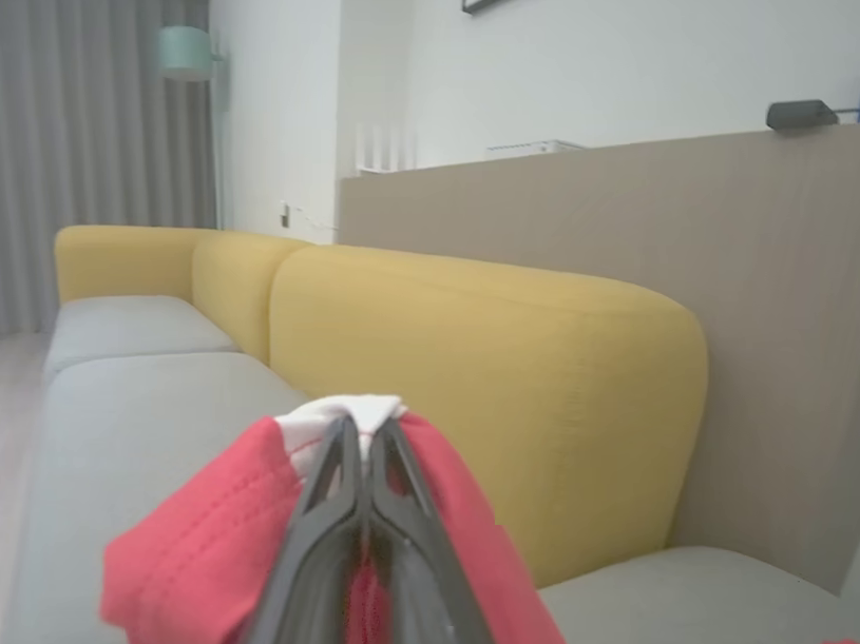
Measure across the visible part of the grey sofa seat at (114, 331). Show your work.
Actual span ≈ 56.1 cm
Edges: (52, 342), (205, 317)
Span in the image = √((205 − 52)² + (342 − 317)²) = 155 px
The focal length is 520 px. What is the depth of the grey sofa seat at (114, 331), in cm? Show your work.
Depth = focal length × actual span / span in the image = 520 × 56.1 / 155 = 188.2 cm
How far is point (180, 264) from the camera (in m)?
2.564
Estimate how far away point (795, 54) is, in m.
0.827
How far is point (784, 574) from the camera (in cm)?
62.1
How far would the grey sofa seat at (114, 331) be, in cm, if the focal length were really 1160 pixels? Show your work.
Depth = focal length × actual span / span in the image = 1160 × 56.1 / 155 = 419.8 cm
